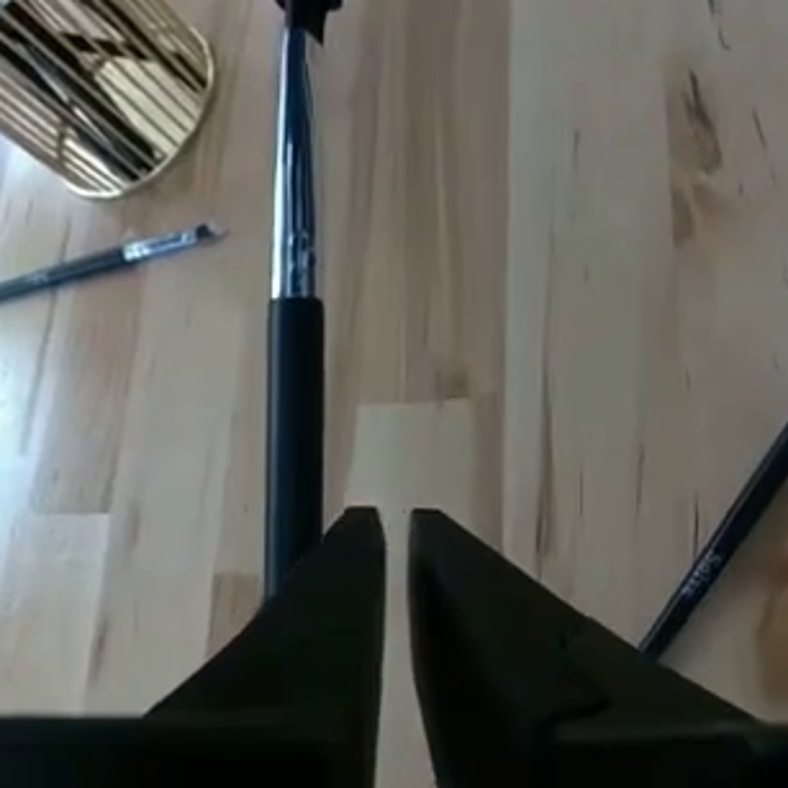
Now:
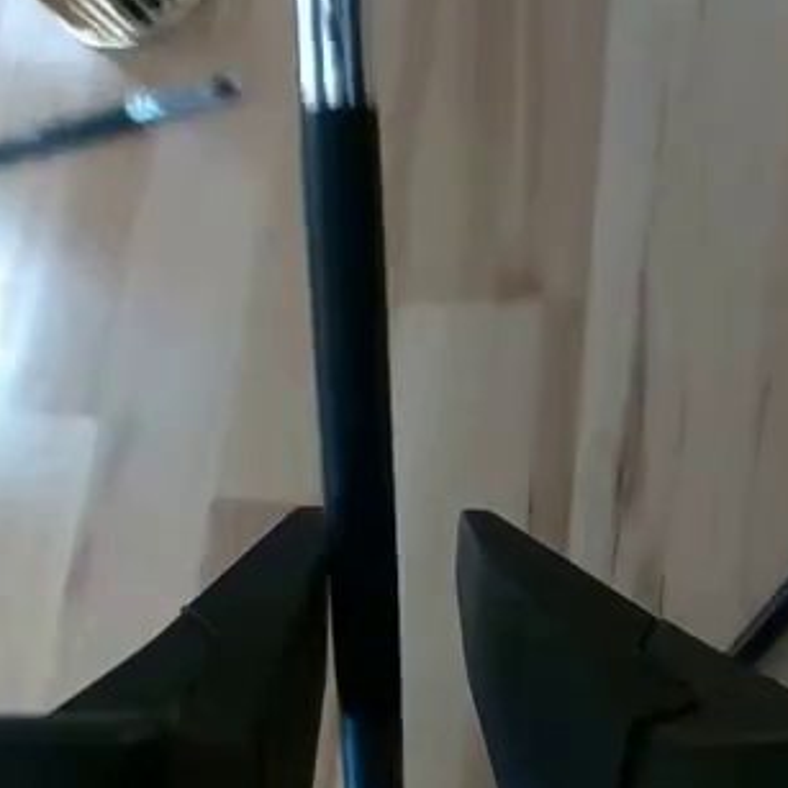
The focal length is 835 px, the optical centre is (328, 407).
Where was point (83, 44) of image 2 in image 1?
[81, 196]
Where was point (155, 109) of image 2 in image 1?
[146, 250]
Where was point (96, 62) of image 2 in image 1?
[92, 209]
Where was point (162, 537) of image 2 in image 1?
[170, 610]
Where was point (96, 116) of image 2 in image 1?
[95, 259]
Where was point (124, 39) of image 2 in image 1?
[116, 190]
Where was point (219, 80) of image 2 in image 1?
[199, 226]
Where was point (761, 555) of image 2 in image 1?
[644, 589]
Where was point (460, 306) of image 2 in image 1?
[405, 405]
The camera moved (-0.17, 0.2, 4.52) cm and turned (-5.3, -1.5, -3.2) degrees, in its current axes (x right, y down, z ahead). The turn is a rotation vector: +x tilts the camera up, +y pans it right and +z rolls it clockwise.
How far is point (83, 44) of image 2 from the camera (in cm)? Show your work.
In image 1: (81, 196)
Lens distortion: small
Corrected for the turn = (81, 196) rotated by (5.3, 1.5, 3.2) degrees = (112, 100)
Shift in y = 100 - 44 = 56 px
Pixels from centre = 100 - 407 = -307 px
Depth = (focal length * move down - pixels from centre * move ahead) / shift = (835 * 0.2 - (-307) * 4.52) / 56 = (167 - (-1387.64)) / 56 = 1554.64 / 56 = 27.8 cm
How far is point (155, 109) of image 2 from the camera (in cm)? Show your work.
In image 1: (146, 250)
Lens distortion: small
Corrected for the turn = (146, 250) rotated by (5.3, 1.5, 3.2) degrees = (176, 160)
Shift in y = 160 - 109 = 51 px
Pixels from centre = 160 - 407 = -247 px
Depth = (focal length * move down - pixels from centre * move ahead) / shift = (835 * 0.2 - (-247) * 4.52) / 51 = (167 - (-1116.44)) / 51 = 1283.44 / 51 = 25.2 cm
